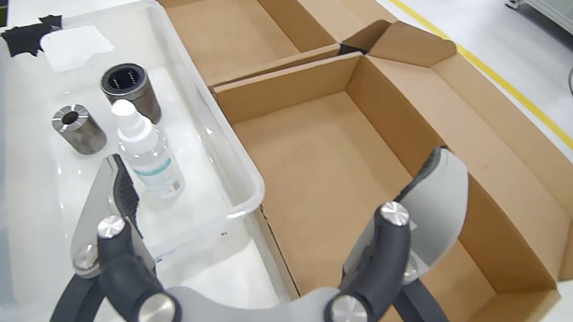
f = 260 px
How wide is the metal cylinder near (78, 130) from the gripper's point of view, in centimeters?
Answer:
Around 3.8 centimeters
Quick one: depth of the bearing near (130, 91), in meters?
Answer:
Around 0.279 meters
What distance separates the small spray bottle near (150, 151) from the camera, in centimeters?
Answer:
Around 21.3 centimeters
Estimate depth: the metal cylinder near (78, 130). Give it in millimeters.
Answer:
Around 277 millimeters
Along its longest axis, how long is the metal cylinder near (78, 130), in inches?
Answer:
Around 2.4 inches
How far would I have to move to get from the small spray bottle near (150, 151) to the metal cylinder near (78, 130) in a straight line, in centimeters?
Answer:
Around 12.8 centimeters
